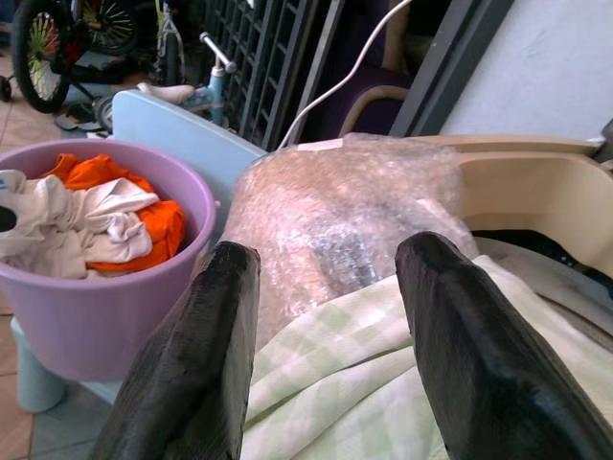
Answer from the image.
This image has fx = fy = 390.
Q1. Find the distance between the point at (307, 206) and the camera. Use centimeters. Round it. Number only.
A1. 24

Q2. Find the distance between the point at (528, 44) and the camera. Use centimeters. Round it. Number only.
A2. 63

Q3. Find the distance between the point at (543, 153) and the camera. Use centimeters. Round it. Number only.
A3. 38

Q4. Find the distance between the point at (149, 178) and the camera. Use centimeters. Round it. Number only.
A4. 69

Q5. Find the distance between the point at (533, 69) and the camera. Use centimeters. Round it. Number only.
A5. 62

Q6. Find the distance between the point at (455, 123) and the camera. Use centimeters. Round it. Number only.
A6. 75

Q7. Check: the point at (470, 103) nearer than 170 centimetres to camera? (yes/no)
A7. Yes.

